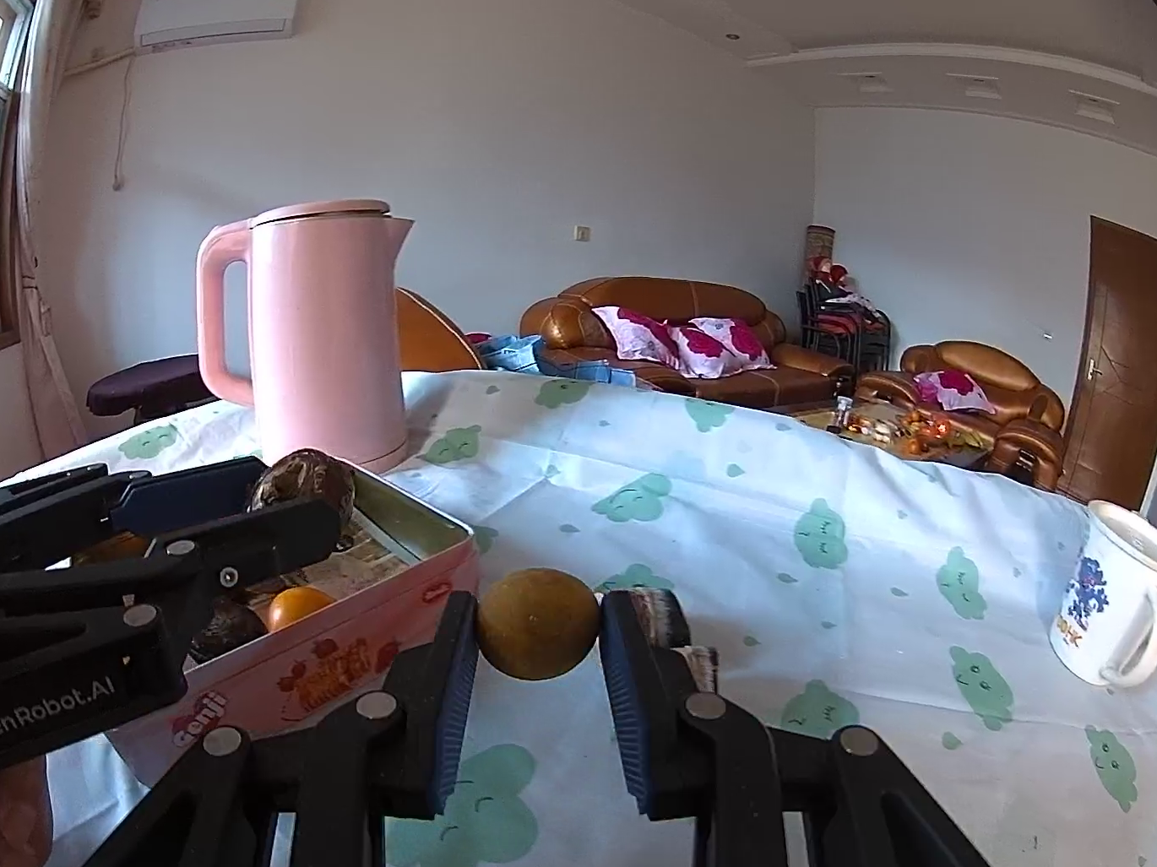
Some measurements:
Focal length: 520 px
Printed on a clear overhead transparency and flipped over, which side of the small yellow-brown round fruit at pixel <540, 616> would the tall pink kettle show up on, right or left?
[A] right
[B] left
A
Suppose a haze effect is added that grows stronger toward the top of the picture; which of the tall pink kettle or the small yellow-brown round fruit at pixel <540, 616> looks hazier?
[A] the small yellow-brown round fruit
[B] the tall pink kettle
B
Cutting a strip off one side of this photo to lose the small yellow-brown round fruit at pixel <540, 616> but keep the tall pink kettle, which side should I cut, left or right?
[A] left
[B] right
B
Which is safer from a crop that removes the bottom part of the photo, the small yellow-brown round fruit at pixel <540, 616> or the tall pink kettle?
[A] the tall pink kettle
[B] the small yellow-brown round fruit
A
Leaving out the nearer of the tall pink kettle and the small yellow-brown round fruit at pixel <540, 616> to the camera, is the tall pink kettle the one left?
[A] yes
[B] no
A
